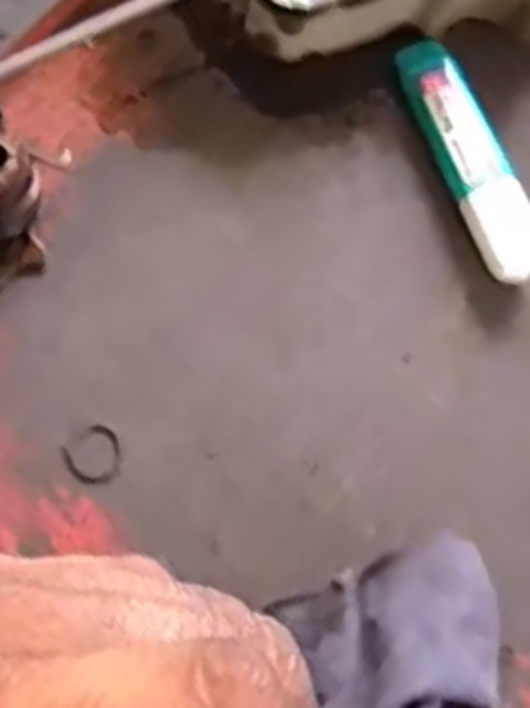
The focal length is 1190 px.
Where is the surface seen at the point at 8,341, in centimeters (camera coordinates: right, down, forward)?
(-9.8, -0.4, 45.3)

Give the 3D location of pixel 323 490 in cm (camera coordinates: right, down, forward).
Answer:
(2.1, 4.8, 44.7)

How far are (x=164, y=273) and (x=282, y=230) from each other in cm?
5.1

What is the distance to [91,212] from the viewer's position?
1.538 ft

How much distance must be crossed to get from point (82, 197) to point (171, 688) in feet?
1.07

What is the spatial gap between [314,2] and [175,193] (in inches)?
3.68

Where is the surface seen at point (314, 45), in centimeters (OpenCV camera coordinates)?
(2.1, -12.6, 48.2)

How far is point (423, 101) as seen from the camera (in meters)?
0.48

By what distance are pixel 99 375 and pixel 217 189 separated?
89 millimetres

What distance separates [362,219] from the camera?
47.8 centimetres

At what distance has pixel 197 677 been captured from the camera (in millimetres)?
167

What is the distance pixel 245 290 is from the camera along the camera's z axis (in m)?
0.47

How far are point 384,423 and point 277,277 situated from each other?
0.07 meters

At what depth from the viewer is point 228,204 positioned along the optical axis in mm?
476

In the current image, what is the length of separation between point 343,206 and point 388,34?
0.08 metres

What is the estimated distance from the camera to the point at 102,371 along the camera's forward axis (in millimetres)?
455

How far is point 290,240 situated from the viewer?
47.3cm

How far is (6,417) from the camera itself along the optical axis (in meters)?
0.45
